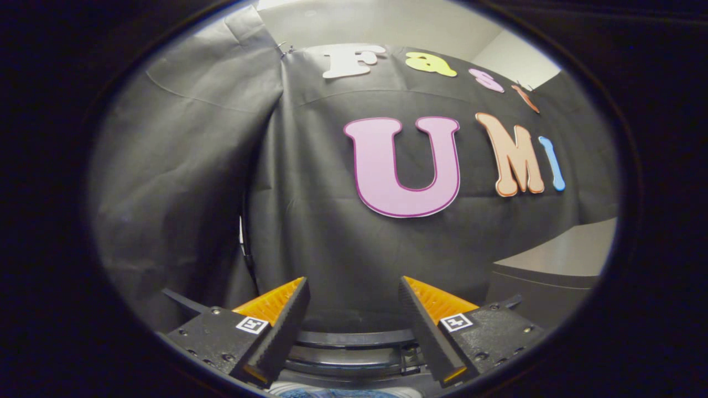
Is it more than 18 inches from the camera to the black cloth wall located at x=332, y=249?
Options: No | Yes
No
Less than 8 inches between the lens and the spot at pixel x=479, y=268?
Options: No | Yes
No
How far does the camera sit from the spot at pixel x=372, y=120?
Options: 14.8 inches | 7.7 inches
14.8 inches
